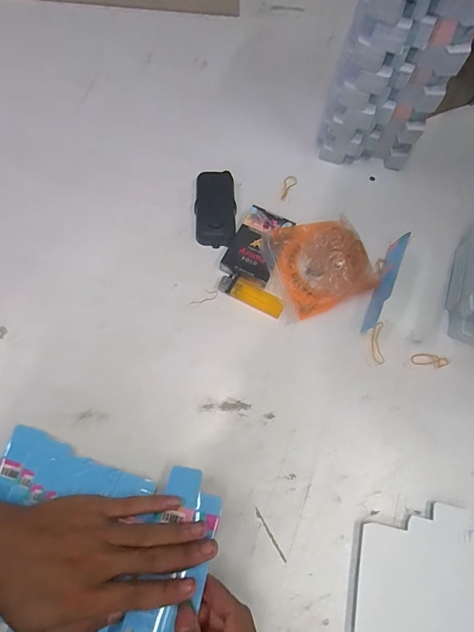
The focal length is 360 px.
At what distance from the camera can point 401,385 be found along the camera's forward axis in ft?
1.336

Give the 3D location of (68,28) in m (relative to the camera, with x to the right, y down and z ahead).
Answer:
(-0.283, -0.482, 0.605)

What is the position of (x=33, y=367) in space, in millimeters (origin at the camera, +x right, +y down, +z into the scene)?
(-219, 56, 389)

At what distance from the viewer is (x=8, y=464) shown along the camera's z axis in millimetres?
345

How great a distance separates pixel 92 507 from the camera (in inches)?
12.16

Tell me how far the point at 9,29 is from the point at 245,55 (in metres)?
0.394

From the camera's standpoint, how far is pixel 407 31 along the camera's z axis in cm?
36.0

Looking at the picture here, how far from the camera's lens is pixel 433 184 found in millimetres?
520

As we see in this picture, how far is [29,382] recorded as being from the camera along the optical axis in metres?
0.383

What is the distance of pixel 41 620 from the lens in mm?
264

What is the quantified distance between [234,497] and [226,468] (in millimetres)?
27

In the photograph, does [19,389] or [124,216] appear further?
[124,216]

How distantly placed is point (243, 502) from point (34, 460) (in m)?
0.206

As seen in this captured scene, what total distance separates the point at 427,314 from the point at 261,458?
26.3 cm

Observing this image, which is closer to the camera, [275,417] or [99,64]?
[275,417]

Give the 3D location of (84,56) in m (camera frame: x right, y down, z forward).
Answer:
(-0.245, -0.417, 0.578)

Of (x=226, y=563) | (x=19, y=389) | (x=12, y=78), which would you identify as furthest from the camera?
(x=12, y=78)

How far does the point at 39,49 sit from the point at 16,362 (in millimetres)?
524

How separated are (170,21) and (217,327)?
1.690ft

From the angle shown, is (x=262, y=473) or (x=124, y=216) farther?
(x=124, y=216)

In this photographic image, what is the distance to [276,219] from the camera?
454 mm

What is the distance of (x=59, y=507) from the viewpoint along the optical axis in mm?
308

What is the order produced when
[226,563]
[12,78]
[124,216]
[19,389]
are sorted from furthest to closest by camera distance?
[12,78]
[124,216]
[19,389]
[226,563]
